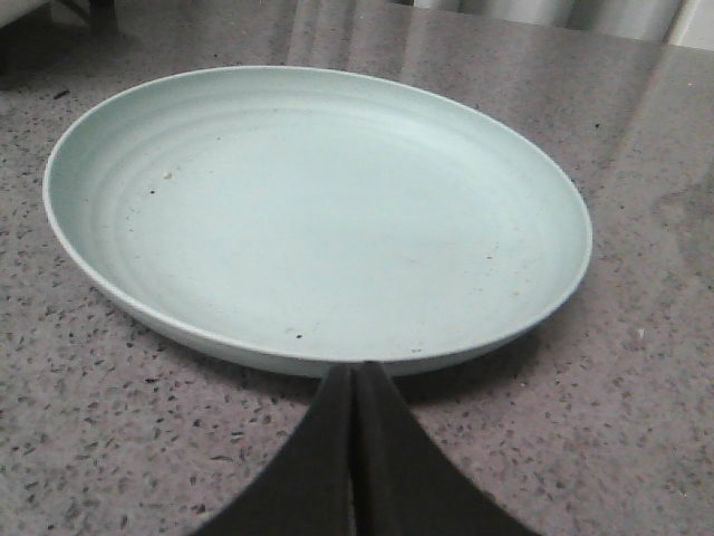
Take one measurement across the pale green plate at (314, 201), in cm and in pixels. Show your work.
True span ≈ 18.3 cm
Edges: (42, 183), (589, 262)
Span in the image = √((589 - 42)² + (262 - 183)²) = 553 px
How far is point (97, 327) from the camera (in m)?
0.17
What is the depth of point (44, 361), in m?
0.16
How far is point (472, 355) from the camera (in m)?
0.15
